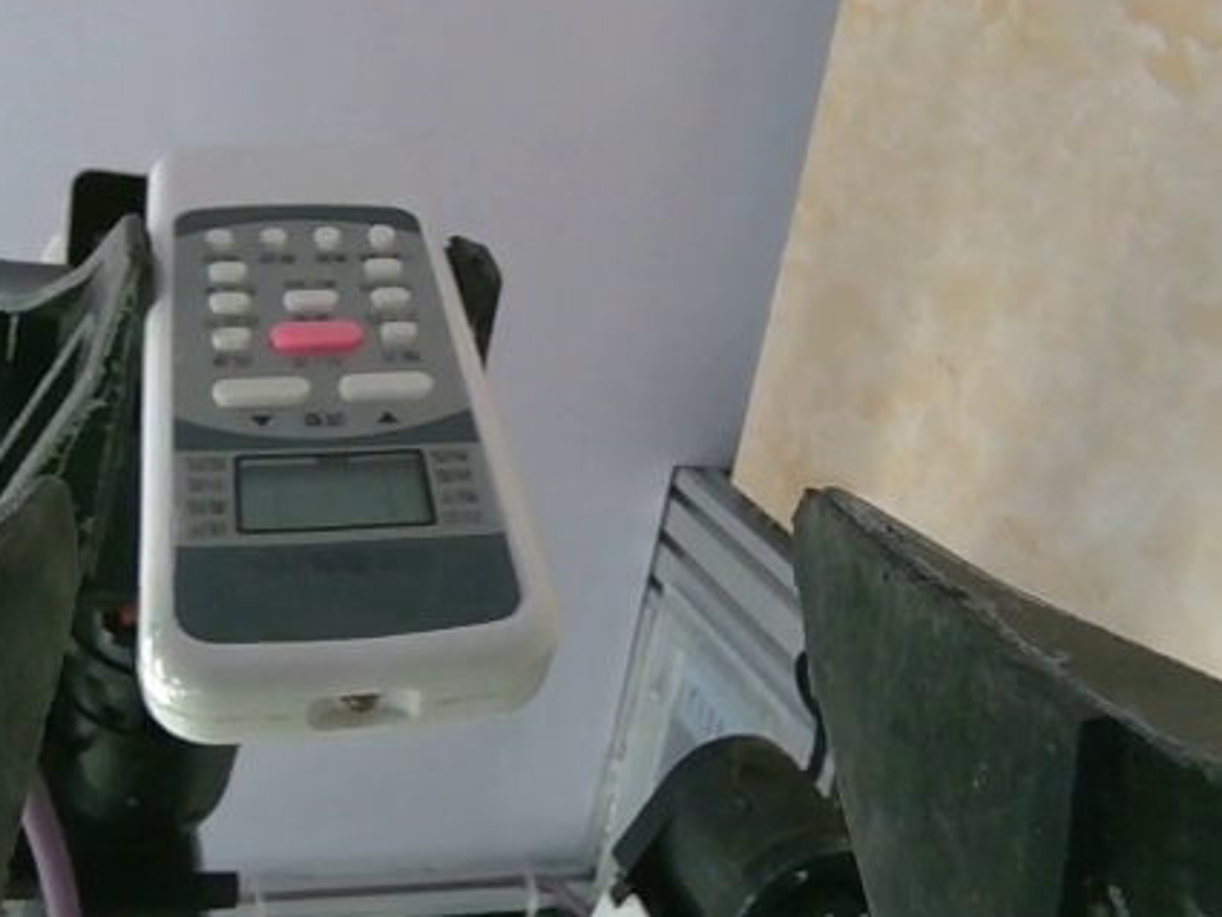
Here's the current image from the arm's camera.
Hey, how wide's the remote control? 5.2 centimetres.
distance camera the remote control 15.8 centimetres.
